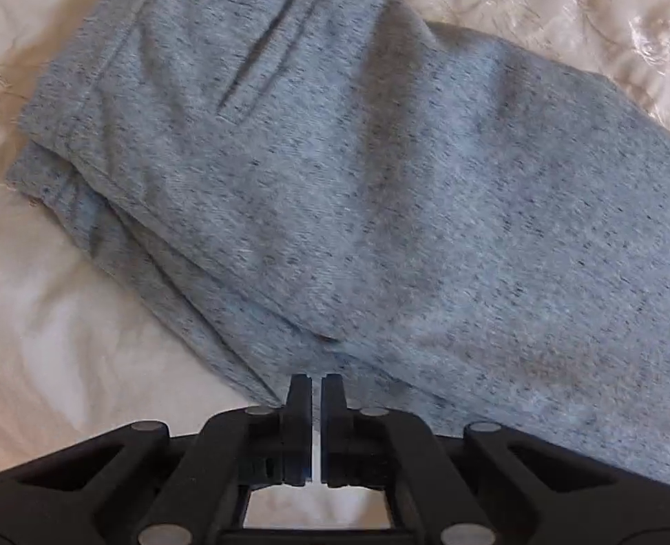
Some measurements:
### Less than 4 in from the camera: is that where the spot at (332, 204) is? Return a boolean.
False

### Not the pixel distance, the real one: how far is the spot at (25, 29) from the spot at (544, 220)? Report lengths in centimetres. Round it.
~33 cm

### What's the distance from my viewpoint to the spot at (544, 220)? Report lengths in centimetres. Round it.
~23 cm

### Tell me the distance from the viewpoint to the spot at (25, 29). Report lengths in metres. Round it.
~0.26 m

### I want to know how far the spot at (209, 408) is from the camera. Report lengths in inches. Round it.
~9 in

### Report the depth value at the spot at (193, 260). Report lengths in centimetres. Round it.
~21 cm

